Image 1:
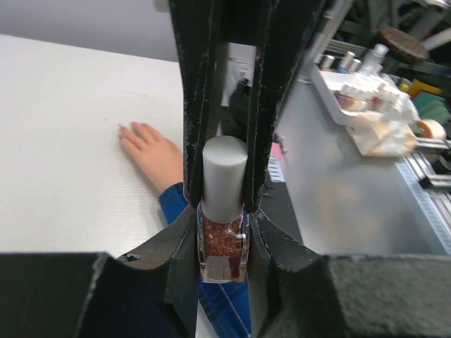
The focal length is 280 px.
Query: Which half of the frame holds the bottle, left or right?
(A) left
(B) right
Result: B
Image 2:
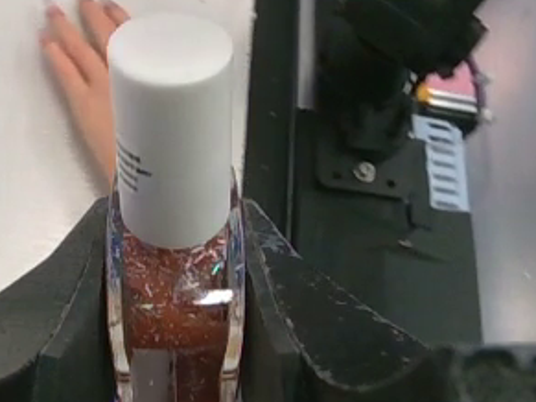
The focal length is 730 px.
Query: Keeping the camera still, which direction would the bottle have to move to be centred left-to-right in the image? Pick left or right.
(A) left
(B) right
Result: B
